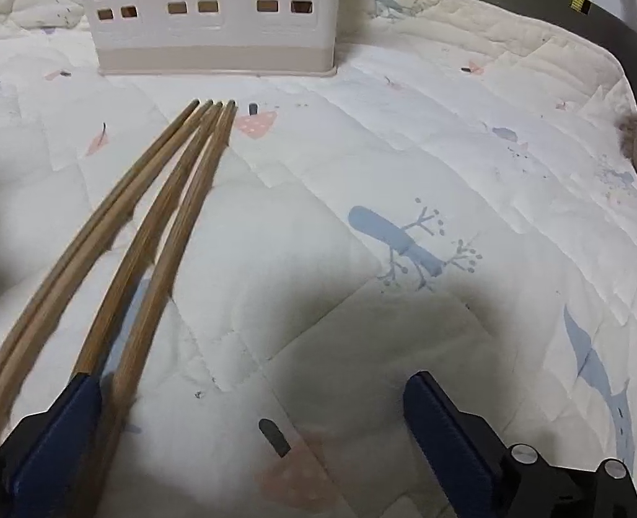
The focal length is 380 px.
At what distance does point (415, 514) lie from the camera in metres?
0.094

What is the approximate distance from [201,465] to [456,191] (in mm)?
167

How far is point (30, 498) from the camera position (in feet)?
0.166

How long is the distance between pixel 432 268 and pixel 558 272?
0.073 m

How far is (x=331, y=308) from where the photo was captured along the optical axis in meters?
0.137

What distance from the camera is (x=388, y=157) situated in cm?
19.7

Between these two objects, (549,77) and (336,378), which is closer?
(336,378)

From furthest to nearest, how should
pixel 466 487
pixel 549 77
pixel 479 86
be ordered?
pixel 549 77, pixel 479 86, pixel 466 487

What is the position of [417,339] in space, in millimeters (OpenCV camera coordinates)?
(36, 28, 132)

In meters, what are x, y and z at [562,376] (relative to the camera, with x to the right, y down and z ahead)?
(0.101, 0.045, 0.126)

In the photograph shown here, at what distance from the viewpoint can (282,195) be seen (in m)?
0.170

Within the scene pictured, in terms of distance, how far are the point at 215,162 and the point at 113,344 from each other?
10.2 centimetres

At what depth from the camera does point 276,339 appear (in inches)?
4.98

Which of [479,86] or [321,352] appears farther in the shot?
[479,86]

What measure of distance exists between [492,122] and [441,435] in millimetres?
231

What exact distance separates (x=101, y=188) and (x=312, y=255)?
11.0 centimetres

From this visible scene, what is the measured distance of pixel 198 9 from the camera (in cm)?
20.7

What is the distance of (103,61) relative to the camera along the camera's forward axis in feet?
0.787

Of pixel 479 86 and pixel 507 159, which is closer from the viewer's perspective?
pixel 507 159

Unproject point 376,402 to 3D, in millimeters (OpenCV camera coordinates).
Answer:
(20, 46, 116)

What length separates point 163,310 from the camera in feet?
0.418

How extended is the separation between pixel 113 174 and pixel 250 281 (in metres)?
0.099

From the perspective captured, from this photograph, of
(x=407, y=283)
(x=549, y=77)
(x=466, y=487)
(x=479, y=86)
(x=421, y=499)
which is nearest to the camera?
(x=466, y=487)
